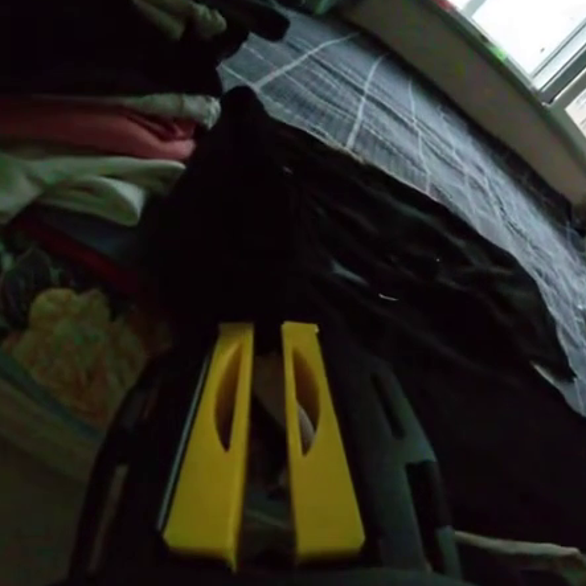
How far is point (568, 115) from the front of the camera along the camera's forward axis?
2.376m

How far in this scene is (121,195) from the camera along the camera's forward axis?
339 mm

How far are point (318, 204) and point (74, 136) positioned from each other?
36.1cm

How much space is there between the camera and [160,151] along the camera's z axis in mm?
383

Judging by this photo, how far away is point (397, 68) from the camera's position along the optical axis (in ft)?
7.291

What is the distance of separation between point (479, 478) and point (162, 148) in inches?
24.18

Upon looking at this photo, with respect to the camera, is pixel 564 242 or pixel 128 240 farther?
pixel 564 242

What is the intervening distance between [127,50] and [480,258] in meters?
0.945

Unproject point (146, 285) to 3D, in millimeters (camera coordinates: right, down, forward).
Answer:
(-140, -9, 339)

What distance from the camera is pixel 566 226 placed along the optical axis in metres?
2.527

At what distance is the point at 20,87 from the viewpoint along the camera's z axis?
9.85 inches

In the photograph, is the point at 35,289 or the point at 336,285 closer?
the point at 35,289

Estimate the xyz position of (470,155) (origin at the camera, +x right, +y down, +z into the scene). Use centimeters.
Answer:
(95.0, -74.7, 182.0)

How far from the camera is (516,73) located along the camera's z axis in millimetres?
2279

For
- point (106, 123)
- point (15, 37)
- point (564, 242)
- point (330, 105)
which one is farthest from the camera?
point (564, 242)

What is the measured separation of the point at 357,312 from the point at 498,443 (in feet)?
1.155

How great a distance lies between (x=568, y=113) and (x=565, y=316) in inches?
87.82

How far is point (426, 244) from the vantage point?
0.735 metres

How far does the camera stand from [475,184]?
4.805 ft

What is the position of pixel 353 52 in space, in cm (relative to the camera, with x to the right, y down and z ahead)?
(32.0, -123.7, 169.6)

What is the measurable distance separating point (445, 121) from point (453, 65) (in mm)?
803

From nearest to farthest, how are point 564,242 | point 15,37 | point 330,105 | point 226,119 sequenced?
point 15,37
point 226,119
point 330,105
point 564,242

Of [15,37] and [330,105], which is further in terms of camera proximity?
[330,105]
